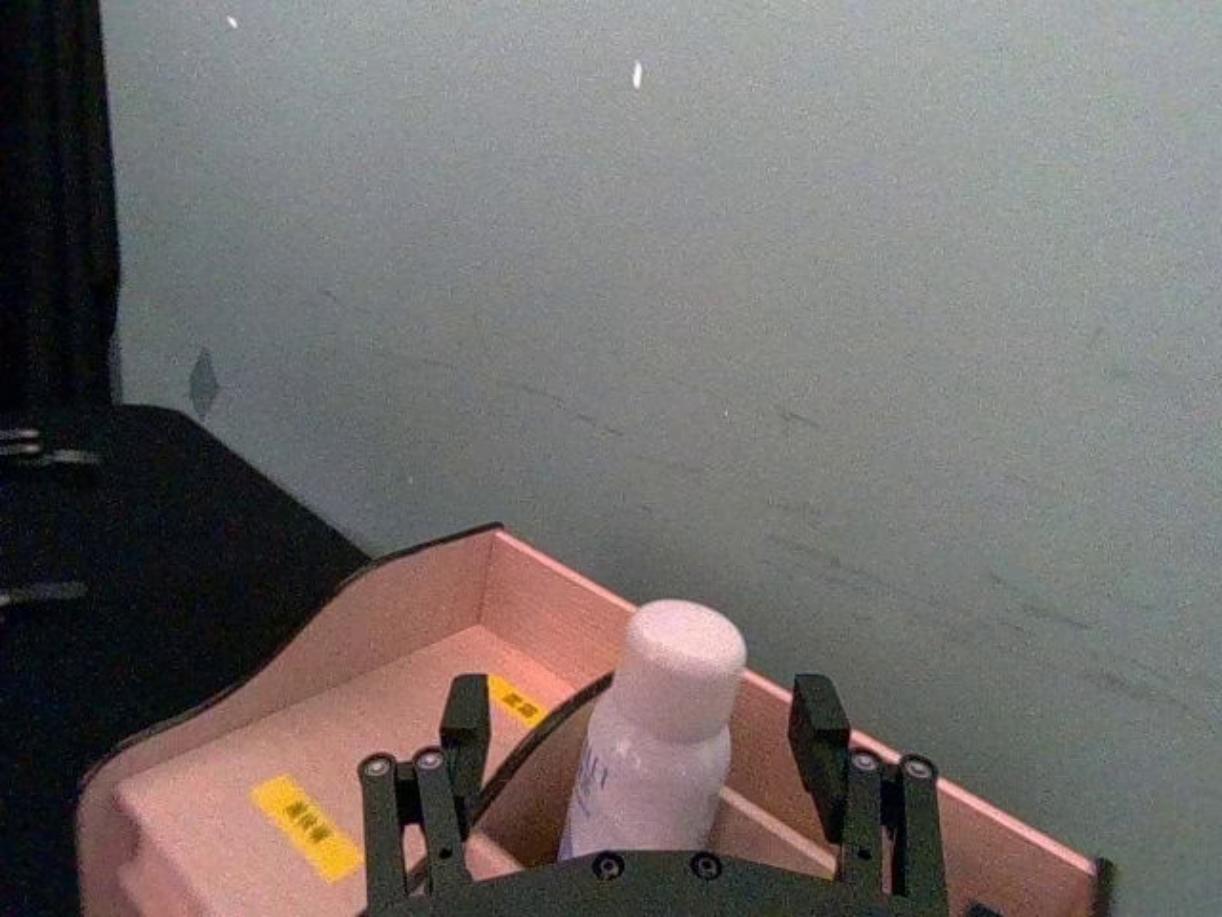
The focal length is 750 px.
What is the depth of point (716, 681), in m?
0.20
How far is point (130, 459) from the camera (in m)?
0.66
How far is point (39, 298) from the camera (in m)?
0.78
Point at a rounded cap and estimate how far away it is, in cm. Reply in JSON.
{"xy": [684, 654], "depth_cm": 20.4}
